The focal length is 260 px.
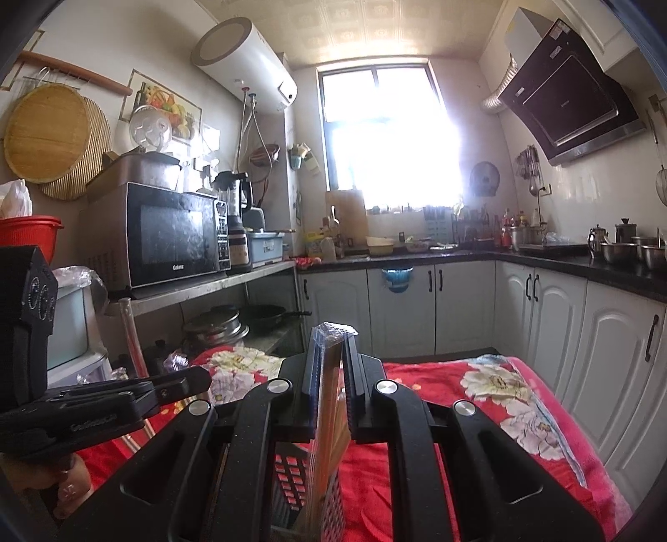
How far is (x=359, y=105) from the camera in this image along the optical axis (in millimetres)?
2011

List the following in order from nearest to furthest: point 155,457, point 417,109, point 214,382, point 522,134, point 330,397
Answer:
point 155,457
point 330,397
point 214,382
point 522,134
point 417,109

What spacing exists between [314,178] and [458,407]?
84.20 inches

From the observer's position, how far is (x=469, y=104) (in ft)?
5.55

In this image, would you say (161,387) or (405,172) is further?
(405,172)

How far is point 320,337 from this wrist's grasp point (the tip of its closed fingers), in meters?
0.02

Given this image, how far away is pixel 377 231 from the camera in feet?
6.56

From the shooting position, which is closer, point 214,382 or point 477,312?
point 214,382

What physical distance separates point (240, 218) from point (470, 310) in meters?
1.37

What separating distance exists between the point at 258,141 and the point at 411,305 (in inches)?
61.56

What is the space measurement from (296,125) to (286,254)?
1235 mm

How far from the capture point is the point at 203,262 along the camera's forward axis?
75.1cm

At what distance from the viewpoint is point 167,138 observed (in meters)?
0.81

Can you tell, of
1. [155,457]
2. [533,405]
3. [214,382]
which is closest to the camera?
[155,457]

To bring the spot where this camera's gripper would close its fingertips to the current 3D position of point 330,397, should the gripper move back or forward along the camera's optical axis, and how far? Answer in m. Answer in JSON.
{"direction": "back", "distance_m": 0.026}

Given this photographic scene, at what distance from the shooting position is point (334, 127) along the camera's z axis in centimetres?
207.0

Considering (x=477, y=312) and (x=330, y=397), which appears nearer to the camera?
(x=330, y=397)

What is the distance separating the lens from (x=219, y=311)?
996mm

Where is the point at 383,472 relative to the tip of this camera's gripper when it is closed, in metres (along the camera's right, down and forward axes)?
(0.061, 0.204, 0.106)

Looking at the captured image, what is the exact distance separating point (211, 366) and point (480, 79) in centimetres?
293.5

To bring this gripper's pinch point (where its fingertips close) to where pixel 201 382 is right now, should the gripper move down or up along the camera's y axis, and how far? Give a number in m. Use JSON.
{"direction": "down", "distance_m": 0.034}

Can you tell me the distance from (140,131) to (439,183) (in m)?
2.07

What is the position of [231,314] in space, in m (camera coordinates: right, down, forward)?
(-0.369, 0.149, 0.888)

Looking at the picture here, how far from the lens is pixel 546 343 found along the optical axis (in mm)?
802

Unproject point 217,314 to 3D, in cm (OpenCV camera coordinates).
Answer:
(-45.0, 16.1, 93.3)

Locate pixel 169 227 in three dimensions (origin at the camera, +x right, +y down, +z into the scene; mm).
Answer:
(-445, -127, 592)

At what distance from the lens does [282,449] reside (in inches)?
6.68
